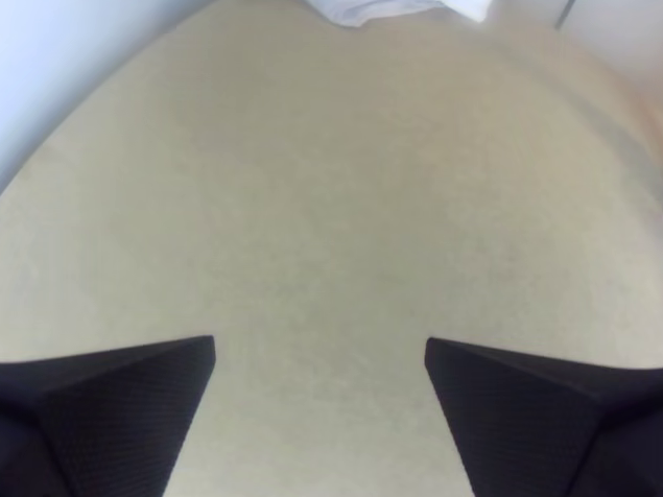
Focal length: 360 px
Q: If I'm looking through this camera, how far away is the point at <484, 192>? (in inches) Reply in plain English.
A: It's roughly 10 inches from the lens.
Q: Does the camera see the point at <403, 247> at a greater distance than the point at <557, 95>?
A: Nope
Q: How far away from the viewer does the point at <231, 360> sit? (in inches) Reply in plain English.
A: That's 8 inches.
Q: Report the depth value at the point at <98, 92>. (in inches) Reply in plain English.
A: 11 inches from the camera.
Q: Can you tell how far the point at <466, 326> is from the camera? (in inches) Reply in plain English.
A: 9 inches, roughly.
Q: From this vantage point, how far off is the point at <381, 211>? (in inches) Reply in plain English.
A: That's 10 inches.
